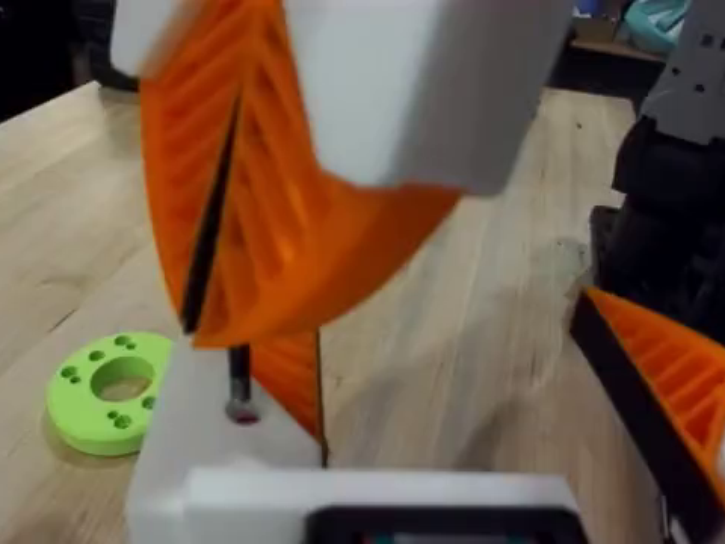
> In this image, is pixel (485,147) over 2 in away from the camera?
Yes
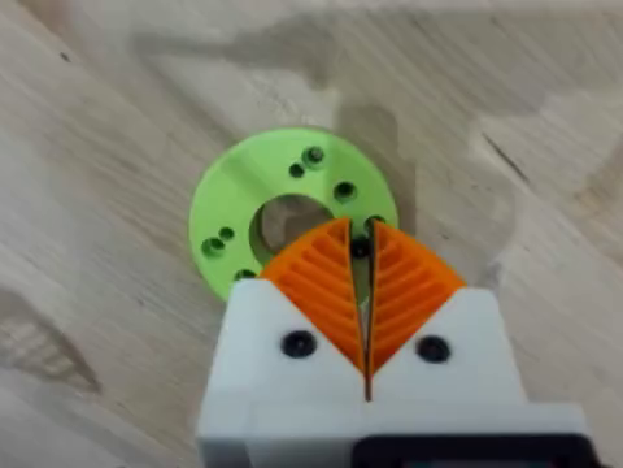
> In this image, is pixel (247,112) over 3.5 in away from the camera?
Yes
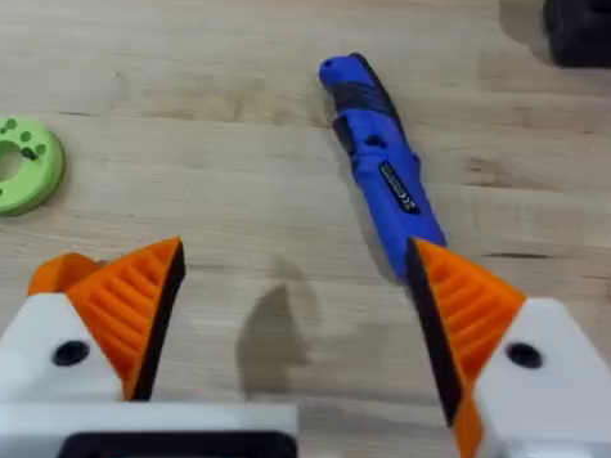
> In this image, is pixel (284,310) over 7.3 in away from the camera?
Yes
